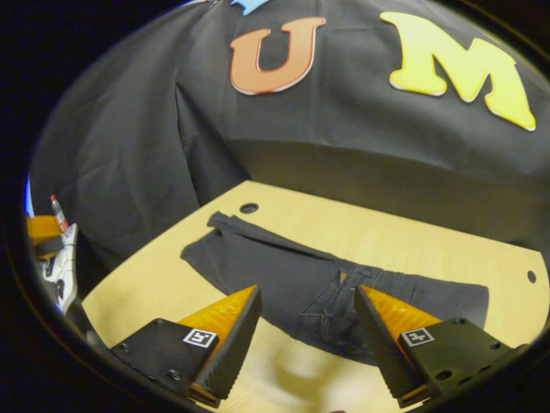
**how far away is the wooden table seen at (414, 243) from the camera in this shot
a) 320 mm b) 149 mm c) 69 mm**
a

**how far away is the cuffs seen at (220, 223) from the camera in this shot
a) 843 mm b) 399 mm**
b

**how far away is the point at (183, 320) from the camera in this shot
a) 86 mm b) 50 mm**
a

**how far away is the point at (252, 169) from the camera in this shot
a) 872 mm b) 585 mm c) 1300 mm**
b

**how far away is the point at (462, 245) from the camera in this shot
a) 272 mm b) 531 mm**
a

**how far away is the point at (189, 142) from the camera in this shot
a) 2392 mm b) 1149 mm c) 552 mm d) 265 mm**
c

